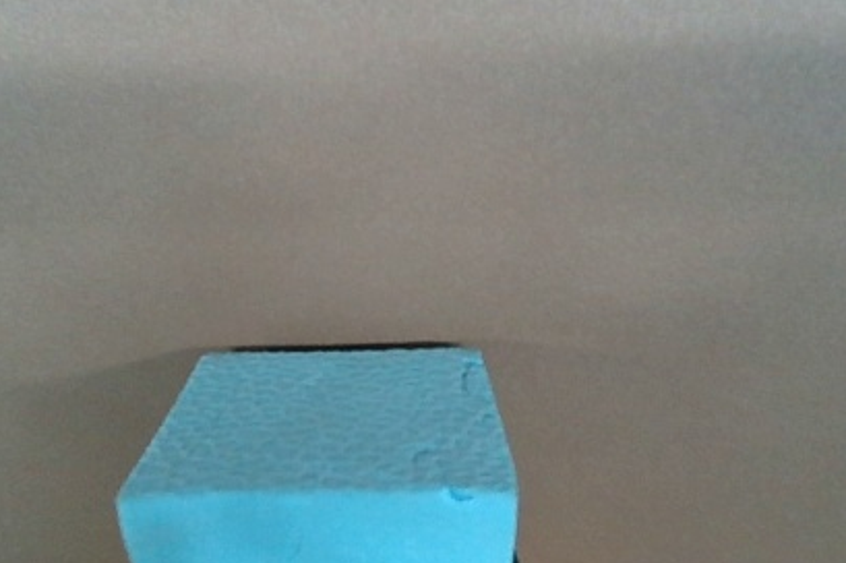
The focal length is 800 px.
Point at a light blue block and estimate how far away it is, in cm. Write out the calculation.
Location: (317, 506)
Endpoints: (133, 562), (512, 559)
Span in the image = sqrt((512 - 133)^2 + (562 - 559)^2) = 379 px
Physical span: about 5.7 cm
Depth = focal length * physical span / span in the image = 800 * 5.7 / 379 = 12.0 cm
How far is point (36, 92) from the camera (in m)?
0.156
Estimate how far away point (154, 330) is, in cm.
17.4
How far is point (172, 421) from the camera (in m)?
0.139
